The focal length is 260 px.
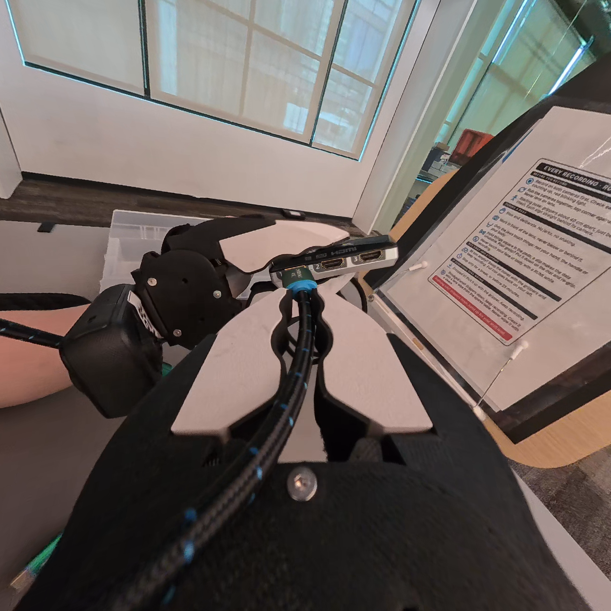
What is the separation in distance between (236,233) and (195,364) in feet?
0.370

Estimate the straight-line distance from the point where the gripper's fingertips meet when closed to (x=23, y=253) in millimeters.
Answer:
594

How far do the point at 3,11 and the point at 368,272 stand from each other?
2827mm

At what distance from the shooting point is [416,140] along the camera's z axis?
9.873ft

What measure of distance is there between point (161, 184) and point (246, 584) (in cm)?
301.3

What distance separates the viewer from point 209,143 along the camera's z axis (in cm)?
239.8

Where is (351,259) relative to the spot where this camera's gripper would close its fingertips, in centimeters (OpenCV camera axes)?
(3.3, -2.4, 3.0)

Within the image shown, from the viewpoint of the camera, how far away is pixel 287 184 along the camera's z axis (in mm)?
2973

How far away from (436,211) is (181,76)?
2714mm

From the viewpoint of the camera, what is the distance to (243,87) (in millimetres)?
2299

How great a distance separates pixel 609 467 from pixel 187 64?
12.912 ft

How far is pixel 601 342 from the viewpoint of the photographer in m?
0.234

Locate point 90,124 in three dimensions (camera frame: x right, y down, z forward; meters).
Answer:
(-1.675, -1.412, 2.001)

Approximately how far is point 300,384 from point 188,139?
2.900m

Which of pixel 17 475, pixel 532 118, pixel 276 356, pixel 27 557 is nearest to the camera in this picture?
pixel 276 356

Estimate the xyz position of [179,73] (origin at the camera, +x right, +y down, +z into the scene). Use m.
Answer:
(-1.013, -1.875, 2.068)

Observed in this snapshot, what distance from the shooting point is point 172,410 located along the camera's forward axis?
0.068 m

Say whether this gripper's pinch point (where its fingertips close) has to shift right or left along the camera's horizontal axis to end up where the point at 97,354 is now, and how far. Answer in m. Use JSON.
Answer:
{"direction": "left", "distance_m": 0.082}

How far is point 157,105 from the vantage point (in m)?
2.089

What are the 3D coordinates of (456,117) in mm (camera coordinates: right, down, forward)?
(2004, -2485, 3395)

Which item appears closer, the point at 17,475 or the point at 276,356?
the point at 276,356

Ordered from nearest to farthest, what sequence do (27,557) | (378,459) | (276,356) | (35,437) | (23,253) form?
1. (378,459)
2. (276,356)
3. (27,557)
4. (35,437)
5. (23,253)

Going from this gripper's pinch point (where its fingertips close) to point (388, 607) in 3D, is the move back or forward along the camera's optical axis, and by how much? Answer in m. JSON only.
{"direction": "back", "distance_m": 0.108}

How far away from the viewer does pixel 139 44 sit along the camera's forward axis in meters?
1.886

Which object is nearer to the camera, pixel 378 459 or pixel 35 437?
pixel 378 459

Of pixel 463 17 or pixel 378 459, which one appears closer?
pixel 378 459

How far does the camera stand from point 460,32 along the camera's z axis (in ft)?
7.555
